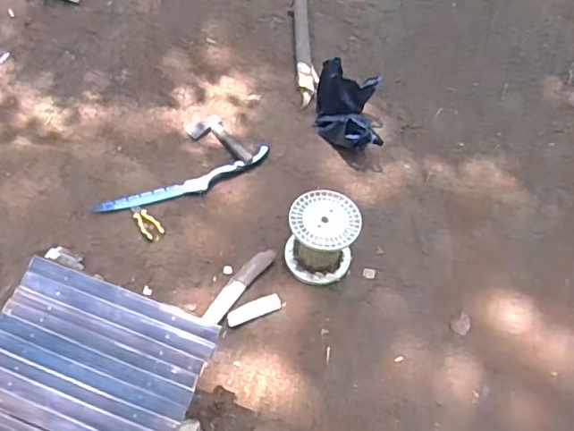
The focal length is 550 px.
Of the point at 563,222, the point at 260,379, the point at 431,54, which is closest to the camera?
the point at 260,379

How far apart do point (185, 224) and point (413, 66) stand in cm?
119.1

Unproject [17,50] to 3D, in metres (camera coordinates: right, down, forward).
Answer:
(-0.936, -0.573, 1.897)

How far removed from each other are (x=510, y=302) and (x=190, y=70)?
1357 millimetres

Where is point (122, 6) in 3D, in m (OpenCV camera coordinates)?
(-0.646, -0.818, 2.141)

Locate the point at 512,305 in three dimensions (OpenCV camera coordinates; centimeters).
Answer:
(67.5, 26.9, 163.4)

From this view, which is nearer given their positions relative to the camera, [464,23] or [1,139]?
[1,139]

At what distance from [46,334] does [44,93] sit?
1.079m

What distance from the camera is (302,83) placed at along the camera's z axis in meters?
2.045

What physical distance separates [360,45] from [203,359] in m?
1.621

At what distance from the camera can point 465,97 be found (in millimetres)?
2174

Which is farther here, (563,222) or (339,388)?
(563,222)

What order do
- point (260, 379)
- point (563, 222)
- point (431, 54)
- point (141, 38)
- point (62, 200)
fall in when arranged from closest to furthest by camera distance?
1. point (260, 379)
2. point (62, 200)
3. point (563, 222)
4. point (141, 38)
5. point (431, 54)

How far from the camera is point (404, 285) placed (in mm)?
1596

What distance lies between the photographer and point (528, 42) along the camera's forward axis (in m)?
2.411

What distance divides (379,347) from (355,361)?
0.084 meters

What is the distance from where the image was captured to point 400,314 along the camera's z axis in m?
1.564

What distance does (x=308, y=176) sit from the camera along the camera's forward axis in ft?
5.974

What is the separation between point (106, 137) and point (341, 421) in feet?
3.697

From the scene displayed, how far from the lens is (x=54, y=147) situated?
171.8cm

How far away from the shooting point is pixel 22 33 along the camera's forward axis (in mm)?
1941

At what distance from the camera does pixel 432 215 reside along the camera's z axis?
6.031ft

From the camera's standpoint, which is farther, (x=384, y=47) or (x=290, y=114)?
(x=384, y=47)
